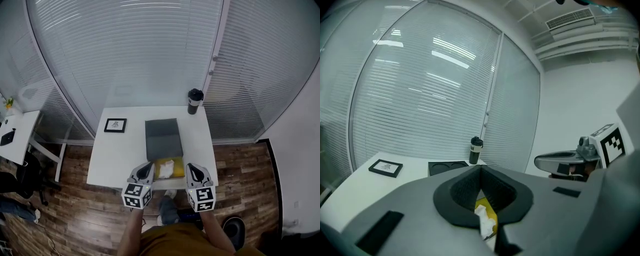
[request] Of the spot at (413, 170) and the spot at (500, 88), which one is farther from the camera?
[reply] The spot at (500, 88).
[request] Estimate the distance from the camera to the spot at (407, 121). A rough figure will do.
[reply] 42 cm.
[request] Depth to the spot at (520, 131), please. A rough figure will do.
[reply] 101 cm.
[request] Say which is more distant from the camera: the spot at (502, 87) or the spot at (555, 123).
[reply] The spot at (555, 123).
[request] Depth to the spot at (554, 108), please. A rough figure will do.
[reply] 109 cm.
